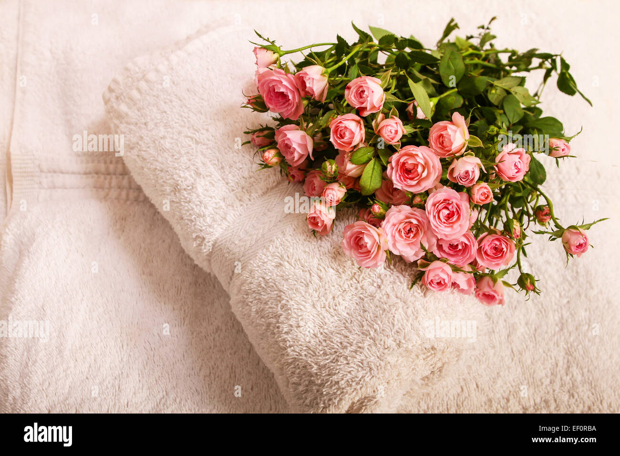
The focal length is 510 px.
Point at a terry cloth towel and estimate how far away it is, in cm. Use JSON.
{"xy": [271, 245], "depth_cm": 38.9}
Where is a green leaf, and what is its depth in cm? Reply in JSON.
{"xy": [421, 98], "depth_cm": 34.7}
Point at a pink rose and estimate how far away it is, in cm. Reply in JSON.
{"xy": [408, 232], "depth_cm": 34.0}
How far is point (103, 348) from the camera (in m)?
0.444
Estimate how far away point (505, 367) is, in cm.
44.6
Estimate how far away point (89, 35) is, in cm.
52.7
